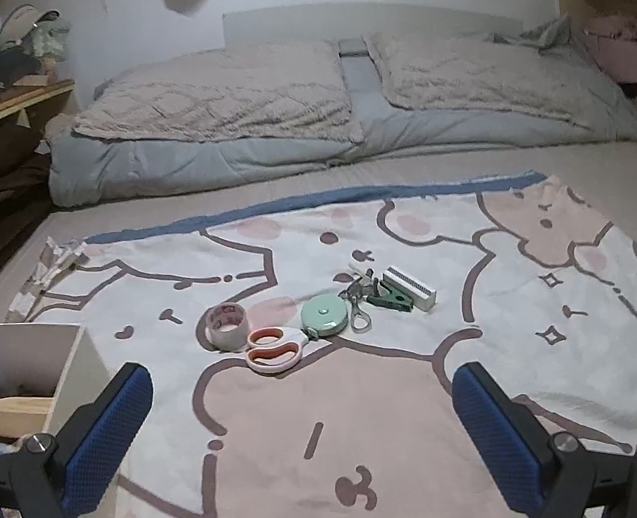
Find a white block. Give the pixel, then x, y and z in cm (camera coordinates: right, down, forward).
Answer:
(409, 288), at (10.0, 3.2, 38.4)

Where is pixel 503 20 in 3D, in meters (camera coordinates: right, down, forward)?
(0.740, -0.934, 1.042)

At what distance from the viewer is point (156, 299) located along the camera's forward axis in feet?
1.397

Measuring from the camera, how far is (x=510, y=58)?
883 millimetres

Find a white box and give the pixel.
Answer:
(81, 360)

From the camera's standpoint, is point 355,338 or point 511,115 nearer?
point 355,338

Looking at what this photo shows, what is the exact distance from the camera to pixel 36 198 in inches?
24.65

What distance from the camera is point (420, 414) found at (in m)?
0.270

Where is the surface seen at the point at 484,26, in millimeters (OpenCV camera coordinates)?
(642, -880, 1050)

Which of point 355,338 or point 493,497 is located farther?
point 355,338

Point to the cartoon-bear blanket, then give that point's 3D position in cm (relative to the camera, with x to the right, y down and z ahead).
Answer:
(361,448), at (3.5, 14.6, 25.0)

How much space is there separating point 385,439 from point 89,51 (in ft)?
4.385

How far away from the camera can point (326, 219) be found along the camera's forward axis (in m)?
0.519

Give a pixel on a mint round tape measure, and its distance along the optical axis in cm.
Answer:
(324, 316), 36.8 cm

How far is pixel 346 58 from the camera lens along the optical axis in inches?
38.98

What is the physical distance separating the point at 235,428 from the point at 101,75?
121.6 cm

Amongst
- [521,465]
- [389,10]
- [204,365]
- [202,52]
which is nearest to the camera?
[521,465]

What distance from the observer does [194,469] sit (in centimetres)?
23.9

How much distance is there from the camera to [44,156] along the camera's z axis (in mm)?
639

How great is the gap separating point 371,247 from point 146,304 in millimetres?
304

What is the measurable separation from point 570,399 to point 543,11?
5.225ft
